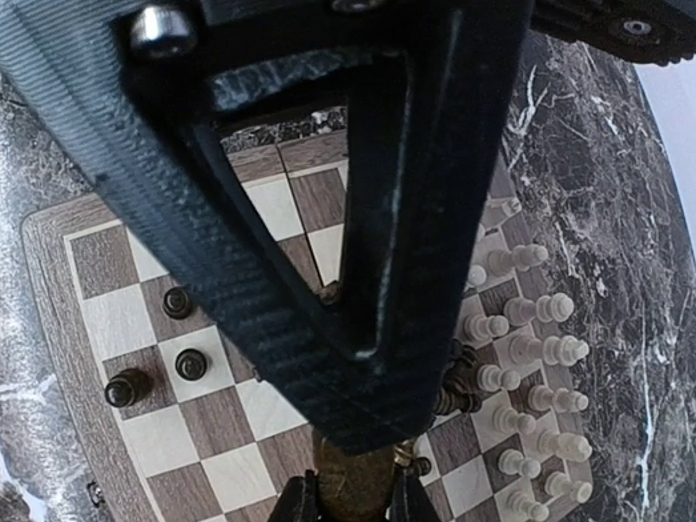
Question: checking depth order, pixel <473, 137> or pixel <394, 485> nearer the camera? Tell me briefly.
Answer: Looks like pixel <473, 137>.

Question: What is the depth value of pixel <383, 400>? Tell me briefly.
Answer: The depth is 6.5 cm.

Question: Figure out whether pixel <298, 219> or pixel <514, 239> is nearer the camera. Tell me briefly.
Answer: The closer one is pixel <298, 219>.

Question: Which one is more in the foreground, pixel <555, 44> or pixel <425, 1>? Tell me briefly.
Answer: Pixel <425, 1> is in front.

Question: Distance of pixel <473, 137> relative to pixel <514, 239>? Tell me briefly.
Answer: Roughly 24.2 cm in a straight line.

